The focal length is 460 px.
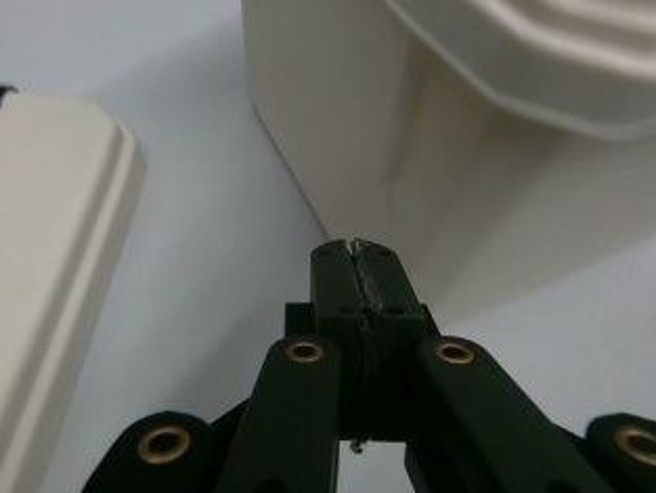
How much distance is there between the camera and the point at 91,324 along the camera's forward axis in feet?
0.528

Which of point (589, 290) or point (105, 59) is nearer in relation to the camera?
point (589, 290)

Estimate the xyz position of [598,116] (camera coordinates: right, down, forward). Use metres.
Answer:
(0.050, -0.024, 0.085)

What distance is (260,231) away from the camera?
7.80 inches

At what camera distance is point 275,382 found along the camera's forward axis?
64 mm

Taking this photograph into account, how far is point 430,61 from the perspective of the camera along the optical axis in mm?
110

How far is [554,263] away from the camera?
0.588 feet

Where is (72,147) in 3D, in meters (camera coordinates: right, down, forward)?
(-0.103, -0.040, 0.179)

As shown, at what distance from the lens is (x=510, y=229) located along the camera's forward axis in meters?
0.132

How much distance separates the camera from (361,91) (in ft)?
0.452

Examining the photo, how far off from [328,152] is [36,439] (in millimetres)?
137

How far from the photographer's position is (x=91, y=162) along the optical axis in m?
0.175

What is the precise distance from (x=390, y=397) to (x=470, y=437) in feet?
0.077

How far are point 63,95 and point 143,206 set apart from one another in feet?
0.287

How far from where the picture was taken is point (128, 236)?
19.0 centimetres

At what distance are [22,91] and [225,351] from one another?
17.9 centimetres

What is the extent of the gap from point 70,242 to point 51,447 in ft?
0.224

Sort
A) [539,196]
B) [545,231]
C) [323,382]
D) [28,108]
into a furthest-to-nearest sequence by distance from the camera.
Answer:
[28,108] > [545,231] > [539,196] > [323,382]

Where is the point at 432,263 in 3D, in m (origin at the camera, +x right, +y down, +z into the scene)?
(0.031, 0.005, 0.137)

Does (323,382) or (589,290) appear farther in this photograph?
(589,290)

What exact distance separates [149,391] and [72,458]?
0.031 meters

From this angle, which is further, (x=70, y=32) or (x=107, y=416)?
(x=70, y=32)

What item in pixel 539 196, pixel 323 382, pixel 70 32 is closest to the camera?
pixel 323 382
